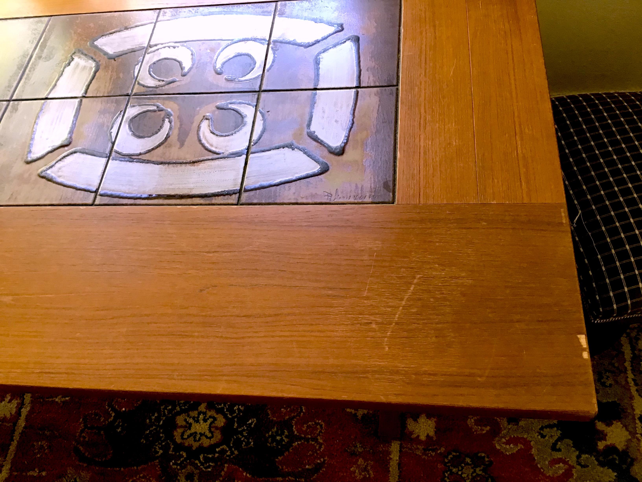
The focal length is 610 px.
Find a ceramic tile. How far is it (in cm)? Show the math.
Location: (180, 150)
Endpoints: (101, 185), (252, 121)
Span in pixels = sqrt((252 - 101)^2 + (185 - 121)^2) = 164 px
Actual span ≈ 17.5 cm
Depth = focal length * actual span / span in pixels = 610 * 17.5 / 164 = 65.1 cm
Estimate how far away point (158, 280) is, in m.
0.569
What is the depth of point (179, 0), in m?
0.790
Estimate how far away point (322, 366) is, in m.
0.512
